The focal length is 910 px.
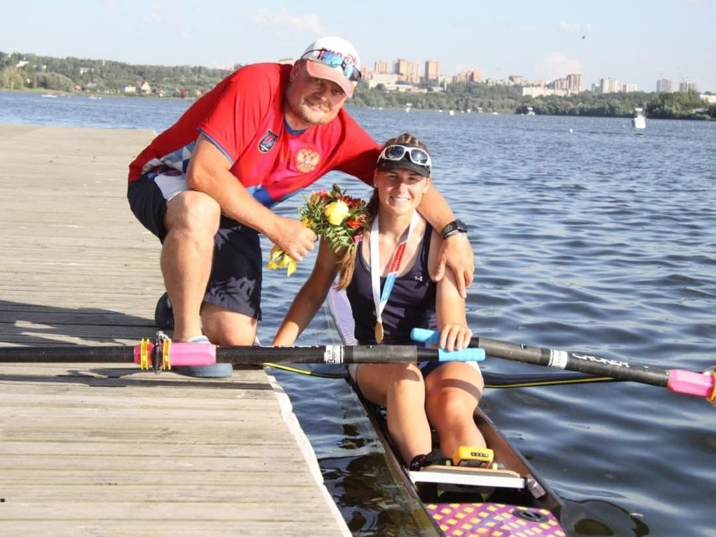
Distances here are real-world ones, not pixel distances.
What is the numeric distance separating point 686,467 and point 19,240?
612cm

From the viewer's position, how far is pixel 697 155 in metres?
41.0

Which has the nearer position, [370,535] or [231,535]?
[231,535]

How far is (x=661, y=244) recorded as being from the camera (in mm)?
13453

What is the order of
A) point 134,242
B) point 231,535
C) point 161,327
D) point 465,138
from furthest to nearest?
1. point 465,138
2. point 134,242
3. point 161,327
4. point 231,535

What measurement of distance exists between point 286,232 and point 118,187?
29.5 feet

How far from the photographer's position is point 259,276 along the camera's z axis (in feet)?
18.0

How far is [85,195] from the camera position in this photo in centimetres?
1192

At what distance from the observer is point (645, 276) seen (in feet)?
36.4

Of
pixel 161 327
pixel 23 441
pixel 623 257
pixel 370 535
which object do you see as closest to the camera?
pixel 23 441

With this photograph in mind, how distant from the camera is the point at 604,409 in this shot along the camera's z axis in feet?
22.2

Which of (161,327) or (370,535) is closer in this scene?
(370,535)

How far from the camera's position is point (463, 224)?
5098 millimetres

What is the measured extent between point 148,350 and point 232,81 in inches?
59.5

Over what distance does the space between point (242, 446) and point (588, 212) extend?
46.6 feet

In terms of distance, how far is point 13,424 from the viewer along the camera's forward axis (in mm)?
4129

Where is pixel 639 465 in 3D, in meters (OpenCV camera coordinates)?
(1.79, 1.25, 5.82)

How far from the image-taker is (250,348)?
463 cm

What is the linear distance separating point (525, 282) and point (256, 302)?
5.90 meters

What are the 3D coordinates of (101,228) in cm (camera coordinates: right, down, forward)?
(-267, -42, 952)

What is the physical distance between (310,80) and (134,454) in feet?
7.21

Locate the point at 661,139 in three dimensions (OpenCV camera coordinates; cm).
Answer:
(1989, -844, 6000)

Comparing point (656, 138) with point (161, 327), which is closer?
point (161, 327)
